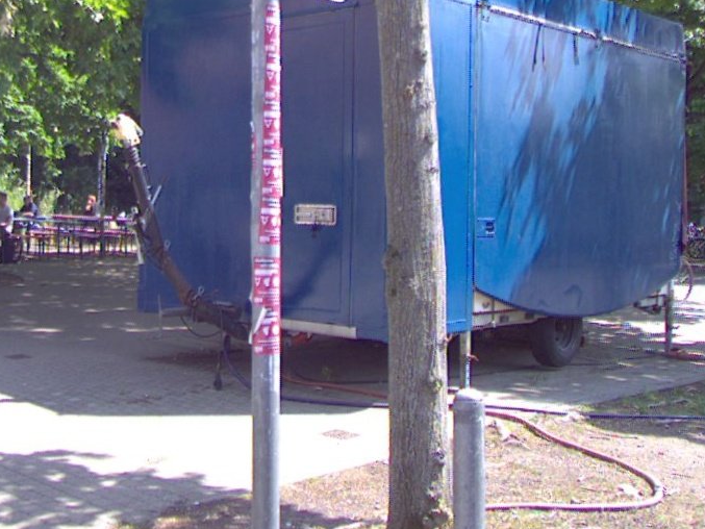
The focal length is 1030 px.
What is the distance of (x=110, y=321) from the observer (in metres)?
10.5

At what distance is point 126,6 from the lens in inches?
335

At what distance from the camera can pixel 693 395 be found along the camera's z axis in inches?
325

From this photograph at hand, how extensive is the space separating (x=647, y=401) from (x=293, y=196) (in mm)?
2792

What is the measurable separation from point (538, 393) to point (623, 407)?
0.55m

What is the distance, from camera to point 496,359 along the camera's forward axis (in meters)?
9.41

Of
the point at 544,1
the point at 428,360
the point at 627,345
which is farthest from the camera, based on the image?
the point at 627,345

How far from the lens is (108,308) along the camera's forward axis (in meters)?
11.8

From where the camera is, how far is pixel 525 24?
26.1ft

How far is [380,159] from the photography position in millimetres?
6874

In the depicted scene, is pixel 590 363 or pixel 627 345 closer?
pixel 590 363

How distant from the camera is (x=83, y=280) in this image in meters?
15.9

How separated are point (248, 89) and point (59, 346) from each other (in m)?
2.79

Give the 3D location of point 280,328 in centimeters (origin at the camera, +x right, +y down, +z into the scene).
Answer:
(-54, 45, 773)

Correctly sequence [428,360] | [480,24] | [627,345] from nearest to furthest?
[480,24] → [428,360] → [627,345]

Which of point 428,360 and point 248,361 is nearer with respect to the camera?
point 248,361

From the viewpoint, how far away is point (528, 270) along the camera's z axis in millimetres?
8129

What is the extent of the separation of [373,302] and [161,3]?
305 centimetres

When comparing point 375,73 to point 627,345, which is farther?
point 627,345

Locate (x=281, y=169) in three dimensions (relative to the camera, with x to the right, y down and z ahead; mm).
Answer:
(-509, -652, 7387)

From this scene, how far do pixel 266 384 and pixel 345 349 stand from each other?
1852 millimetres

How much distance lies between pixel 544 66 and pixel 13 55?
411 cm

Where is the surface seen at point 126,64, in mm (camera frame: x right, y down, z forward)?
(-2154, -1859, 9710)
